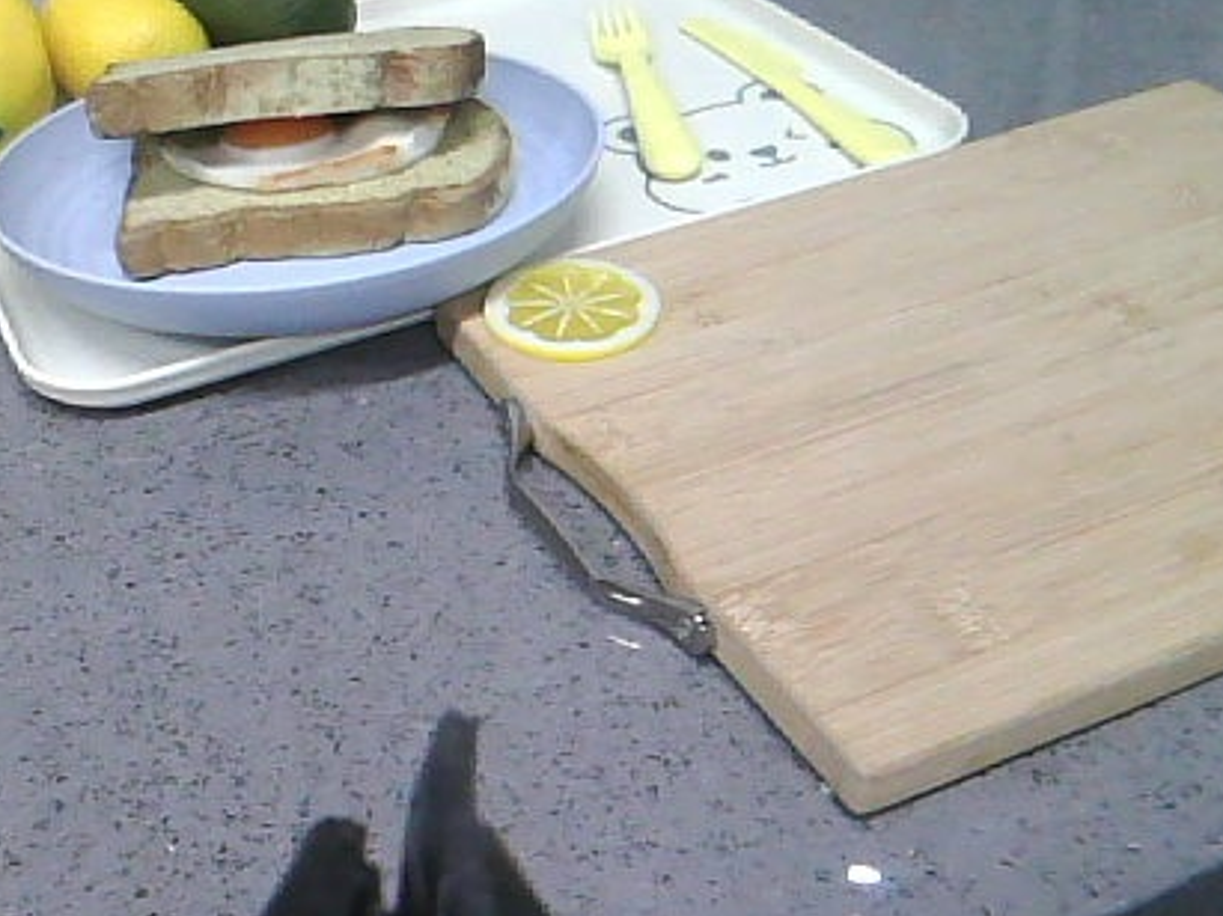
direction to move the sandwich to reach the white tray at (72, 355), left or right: left
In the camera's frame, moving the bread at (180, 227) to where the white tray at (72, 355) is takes 3.7 cm to the left, 4.4 cm down and 0.1 cm back.
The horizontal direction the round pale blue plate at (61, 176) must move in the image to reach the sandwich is right.
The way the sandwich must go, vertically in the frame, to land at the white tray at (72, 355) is down.
